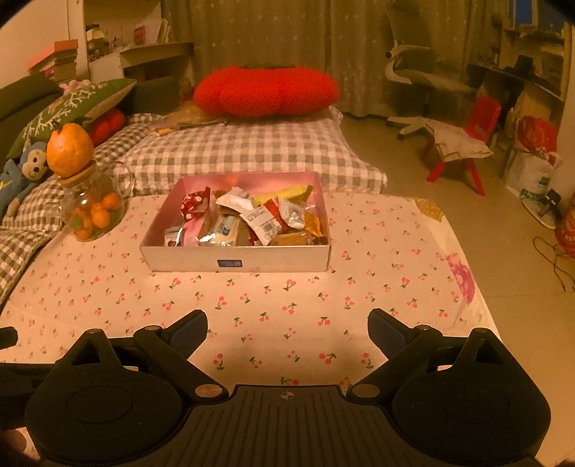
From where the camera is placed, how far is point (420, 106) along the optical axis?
164.1 centimetres

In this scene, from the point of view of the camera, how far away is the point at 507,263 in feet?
2.580

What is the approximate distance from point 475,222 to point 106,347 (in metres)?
1.266

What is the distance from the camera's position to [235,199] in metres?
0.400

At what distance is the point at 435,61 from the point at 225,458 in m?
2.342

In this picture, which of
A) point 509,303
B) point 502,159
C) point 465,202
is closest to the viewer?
point 509,303

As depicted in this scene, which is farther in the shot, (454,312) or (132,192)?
(132,192)

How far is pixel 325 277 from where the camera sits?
0.341 m

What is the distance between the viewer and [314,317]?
0.298m

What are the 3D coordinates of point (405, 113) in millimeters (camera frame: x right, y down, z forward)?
(933, -1069, 1790)

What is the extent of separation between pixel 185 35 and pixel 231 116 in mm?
1773

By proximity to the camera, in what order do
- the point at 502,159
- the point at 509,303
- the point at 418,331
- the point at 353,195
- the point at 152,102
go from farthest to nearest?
the point at 502,159, the point at 152,102, the point at 509,303, the point at 353,195, the point at 418,331

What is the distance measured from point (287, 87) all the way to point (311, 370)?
54.4 centimetres

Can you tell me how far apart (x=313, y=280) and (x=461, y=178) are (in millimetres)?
1373

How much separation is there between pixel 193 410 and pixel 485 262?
105.7 centimetres

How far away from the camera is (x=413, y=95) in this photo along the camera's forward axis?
163.0cm

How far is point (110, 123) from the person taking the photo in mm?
664

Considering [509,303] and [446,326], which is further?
[509,303]

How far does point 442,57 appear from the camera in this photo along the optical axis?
4.695ft

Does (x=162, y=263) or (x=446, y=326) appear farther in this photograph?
(x=162, y=263)

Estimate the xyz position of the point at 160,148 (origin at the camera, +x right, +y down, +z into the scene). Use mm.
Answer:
(-278, -215, 508)

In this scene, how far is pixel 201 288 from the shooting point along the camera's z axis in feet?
1.081

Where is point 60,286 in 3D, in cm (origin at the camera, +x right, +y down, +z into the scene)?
(-38.8, 6.5, 32.9)
